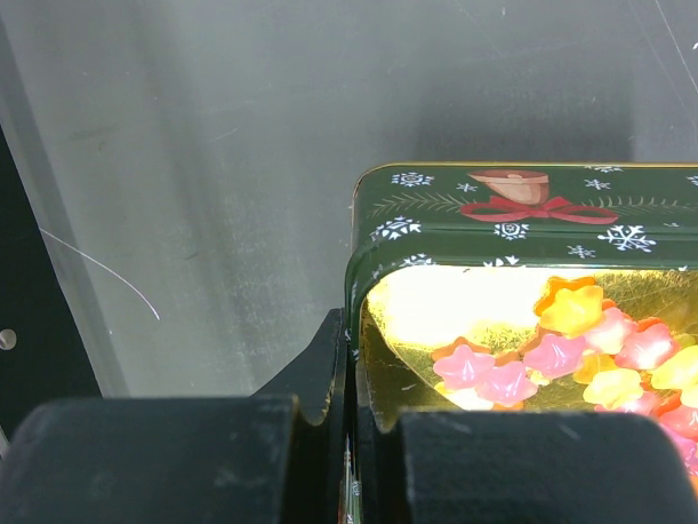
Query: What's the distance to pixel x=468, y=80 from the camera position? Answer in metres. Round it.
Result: 0.20
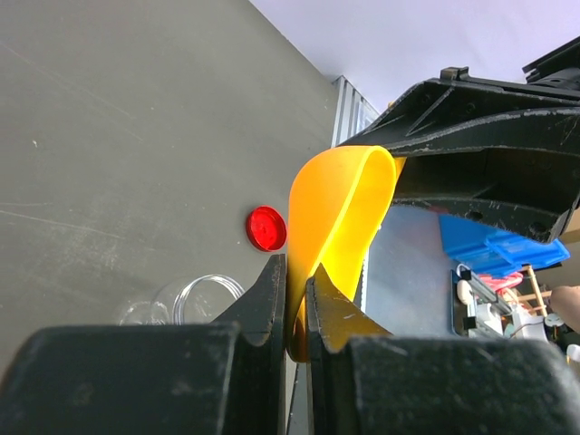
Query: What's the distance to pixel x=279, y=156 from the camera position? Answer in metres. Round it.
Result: 0.57
